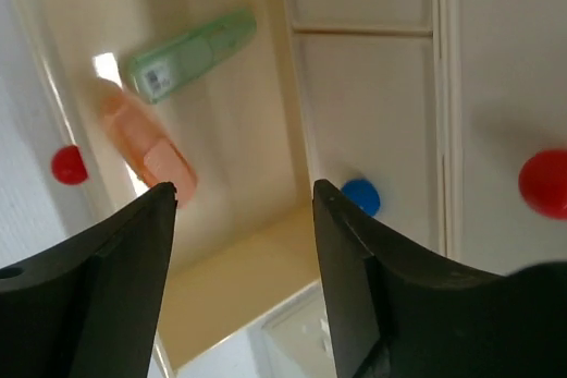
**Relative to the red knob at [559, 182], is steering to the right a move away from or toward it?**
toward

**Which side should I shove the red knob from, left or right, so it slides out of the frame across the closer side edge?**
left

